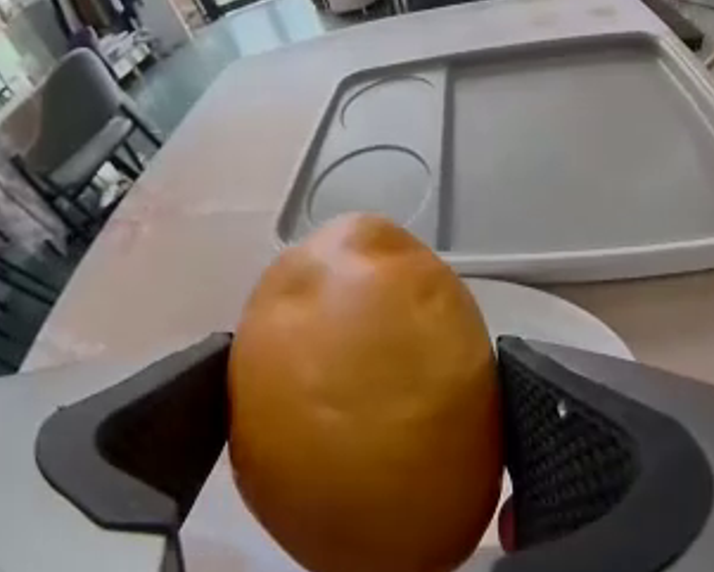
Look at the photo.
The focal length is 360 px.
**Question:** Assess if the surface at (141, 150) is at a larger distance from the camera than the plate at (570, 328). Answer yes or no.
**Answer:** yes

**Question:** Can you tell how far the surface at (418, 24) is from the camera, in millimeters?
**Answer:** 366 mm

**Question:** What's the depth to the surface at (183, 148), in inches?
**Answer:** 15.2 in

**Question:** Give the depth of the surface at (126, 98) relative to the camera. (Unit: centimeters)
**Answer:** 108.3 cm

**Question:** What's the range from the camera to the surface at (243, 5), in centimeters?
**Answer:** 326.7 cm

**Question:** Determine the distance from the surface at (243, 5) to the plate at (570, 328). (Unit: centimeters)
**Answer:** 475.1 cm

